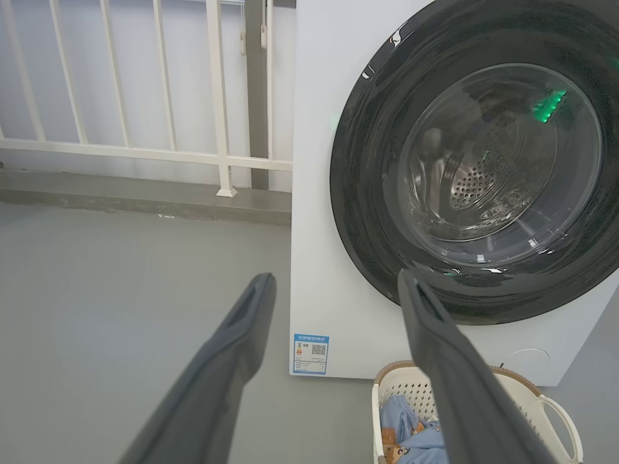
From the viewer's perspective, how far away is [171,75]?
1120 millimetres

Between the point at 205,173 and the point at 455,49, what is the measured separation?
114.4 centimetres

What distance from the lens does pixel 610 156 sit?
14.64 inches

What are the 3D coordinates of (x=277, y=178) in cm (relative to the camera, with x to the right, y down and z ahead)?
(-10.6, -17.9, 110.7)

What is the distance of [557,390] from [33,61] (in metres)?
1.798

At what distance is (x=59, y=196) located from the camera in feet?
4.182

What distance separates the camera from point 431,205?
1.581 feet

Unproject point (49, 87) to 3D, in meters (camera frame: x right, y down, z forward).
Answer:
(-0.908, -0.507, 1.183)

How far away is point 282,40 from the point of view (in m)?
0.929

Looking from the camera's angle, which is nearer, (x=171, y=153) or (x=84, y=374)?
(x=84, y=374)

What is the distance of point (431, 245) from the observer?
48.0cm

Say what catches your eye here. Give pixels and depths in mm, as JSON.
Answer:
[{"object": "white railing", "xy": [128, 147], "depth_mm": 1241}, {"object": "white washing machine", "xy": [333, 193], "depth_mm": 425}, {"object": "cream basket", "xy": [547, 399], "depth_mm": 455}]

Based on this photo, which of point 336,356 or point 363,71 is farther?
point 336,356

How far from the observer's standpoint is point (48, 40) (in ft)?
3.628

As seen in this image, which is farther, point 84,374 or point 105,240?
point 105,240

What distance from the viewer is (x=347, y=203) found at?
0.428 metres

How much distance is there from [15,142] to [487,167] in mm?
1608

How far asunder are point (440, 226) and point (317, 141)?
0.234 meters
